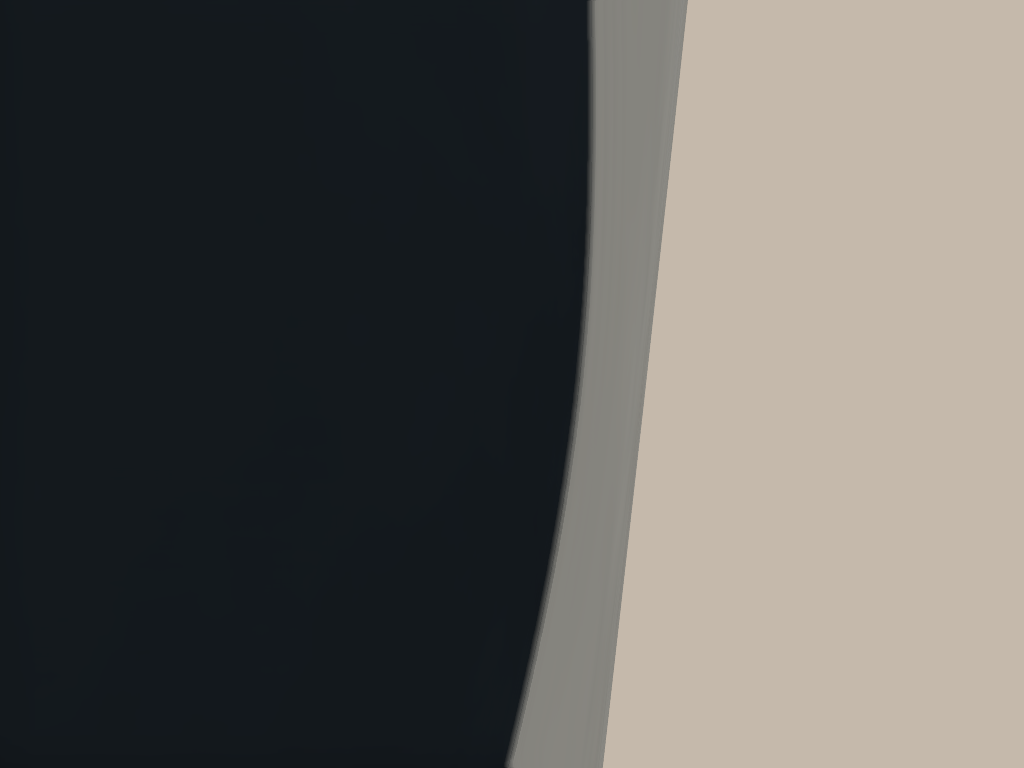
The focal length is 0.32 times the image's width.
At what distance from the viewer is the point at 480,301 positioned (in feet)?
0.750

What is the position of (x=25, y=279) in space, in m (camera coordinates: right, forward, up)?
(-0.085, 0.063, 0.018)

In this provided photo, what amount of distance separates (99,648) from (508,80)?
31.0 centimetres

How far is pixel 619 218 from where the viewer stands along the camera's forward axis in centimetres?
2.9

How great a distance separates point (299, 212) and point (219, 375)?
0.054 meters

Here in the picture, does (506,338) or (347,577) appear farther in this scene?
(506,338)

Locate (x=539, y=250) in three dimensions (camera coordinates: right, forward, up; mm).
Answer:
(25, 329, 122)

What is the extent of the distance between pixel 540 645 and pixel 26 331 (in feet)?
0.333

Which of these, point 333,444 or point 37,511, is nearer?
point 37,511

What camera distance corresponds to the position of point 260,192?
98mm

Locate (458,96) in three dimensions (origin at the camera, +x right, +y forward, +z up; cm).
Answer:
(-2.7, 18.2, 14.5)

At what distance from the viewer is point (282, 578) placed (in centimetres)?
11.7

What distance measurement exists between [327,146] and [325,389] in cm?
7.9

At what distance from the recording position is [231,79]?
3.51 inches

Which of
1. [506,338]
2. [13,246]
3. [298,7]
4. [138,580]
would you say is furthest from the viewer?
[506,338]

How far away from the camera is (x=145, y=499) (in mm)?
82

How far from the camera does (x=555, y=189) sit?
0.356 m

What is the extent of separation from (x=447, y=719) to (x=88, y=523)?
0.883 feet

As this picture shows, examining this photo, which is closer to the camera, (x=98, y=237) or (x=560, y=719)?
(x=560, y=719)

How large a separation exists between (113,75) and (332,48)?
0.218 feet

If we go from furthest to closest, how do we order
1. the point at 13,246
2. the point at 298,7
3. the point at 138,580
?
1. the point at 298,7
2. the point at 138,580
3. the point at 13,246

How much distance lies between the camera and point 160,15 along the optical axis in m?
0.076

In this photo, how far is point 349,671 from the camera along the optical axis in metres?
0.151
